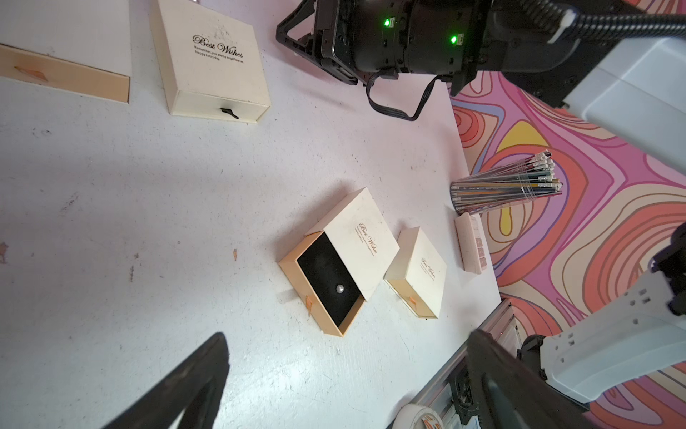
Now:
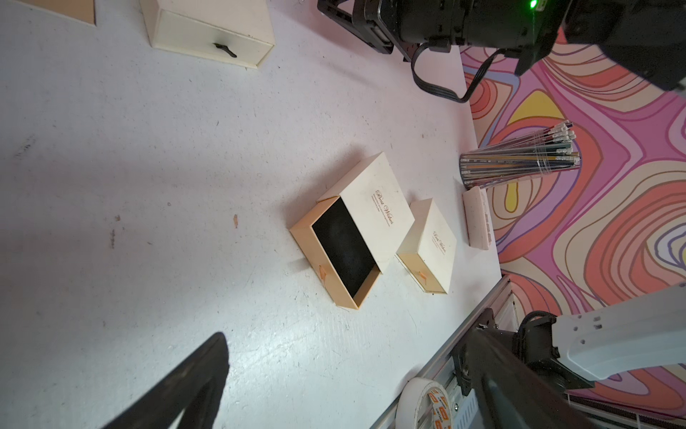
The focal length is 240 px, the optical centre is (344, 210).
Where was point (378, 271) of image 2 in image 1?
[363, 300]
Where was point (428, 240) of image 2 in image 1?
[416, 266]
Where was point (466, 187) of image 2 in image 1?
[458, 212]
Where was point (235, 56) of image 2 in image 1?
[237, 117]
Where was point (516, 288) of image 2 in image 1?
[518, 312]
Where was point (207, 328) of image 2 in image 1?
hidden
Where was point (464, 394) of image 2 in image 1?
[463, 422]
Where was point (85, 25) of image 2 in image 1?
[120, 103]
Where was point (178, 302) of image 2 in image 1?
[183, 328]
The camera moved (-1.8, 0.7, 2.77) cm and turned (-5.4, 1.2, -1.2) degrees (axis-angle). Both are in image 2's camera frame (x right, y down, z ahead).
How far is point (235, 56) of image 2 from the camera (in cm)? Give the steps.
In image 1: (237, 117)
Lens distortion: small, but non-square pixels can throw off triangulation
Estimated depth ≈ 18.6 cm
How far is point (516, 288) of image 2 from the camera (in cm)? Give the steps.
In image 1: (518, 312)
Lens distortion: small
Corrected for the turn = (518, 312) rotated by (5.4, -1.2, 1.2) degrees = (503, 288)
Disparity in x = 503 - 516 = -13 px
Pixels from centre = 503 - 344 = 159 px
Depth = (focal length * move right - pixels from centre * move ahead) / disparity = (240 * (-1.8) - 159 * 2.77) / (-13) = (-432 - 440.43) / (-13) = -872.43 / (-13) = 67.1 cm
